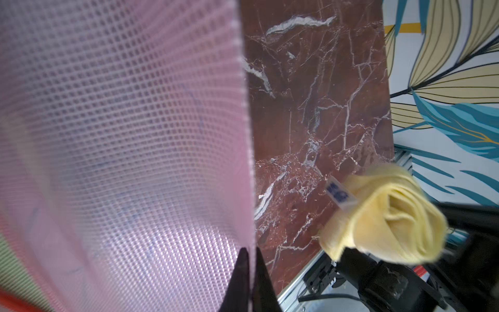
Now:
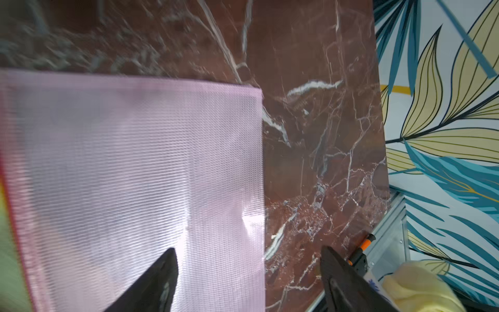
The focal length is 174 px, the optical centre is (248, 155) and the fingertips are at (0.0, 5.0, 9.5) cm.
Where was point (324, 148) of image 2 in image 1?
[315, 100]
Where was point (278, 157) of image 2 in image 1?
[260, 109]
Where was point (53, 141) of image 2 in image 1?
out of view
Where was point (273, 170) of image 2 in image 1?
[254, 124]
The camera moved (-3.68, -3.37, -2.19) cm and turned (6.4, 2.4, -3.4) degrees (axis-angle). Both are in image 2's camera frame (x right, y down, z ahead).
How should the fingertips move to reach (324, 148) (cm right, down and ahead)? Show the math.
Same point in image 1: (315, 100)
Lens distortion: small, but non-square pixels can throw off triangulation
Depth ~ 31.4 cm
Right of the camera ~ 13.6 cm
Down from the camera ~ -1.1 cm
Offset = (right, down, depth) - fingertips = (13.6, -1.1, 31.4) - (0.0, 5.0, 9.5) = (13.6, -6.1, 21.9) cm
Would closing now pinch that exact spot? no
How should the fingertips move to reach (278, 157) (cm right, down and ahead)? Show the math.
Same point in image 1: (260, 109)
Lens distortion: small, but non-square pixels can throw off triangulation
Depth ~ 26.4 cm
Right of the camera = (x - centre x) * depth / focal length = (278 - 248) * 26.4 / 174 = 4.6 cm
Down from the camera = (y - centre y) * depth / focal length = (157 - 155) * 26.4 / 174 = 0.3 cm
Offset = (right, down, depth) - fingertips = (4.6, 0.3, 26.4) - (0.0, 5.0, 9.5) = (4.6, -4.7, 16.9) cm
Would closing now pinch that exact spot? no
